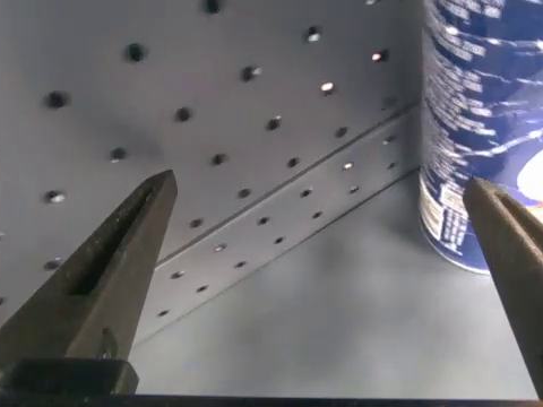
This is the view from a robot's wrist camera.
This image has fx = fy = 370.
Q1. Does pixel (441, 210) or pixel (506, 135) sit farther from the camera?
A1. The farther one is pixel (441, 210).

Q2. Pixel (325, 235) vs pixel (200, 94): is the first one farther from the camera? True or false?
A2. True

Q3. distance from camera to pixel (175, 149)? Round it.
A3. It's about 13 cm away.

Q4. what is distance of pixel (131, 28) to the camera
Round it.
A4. Close to 10 cm.

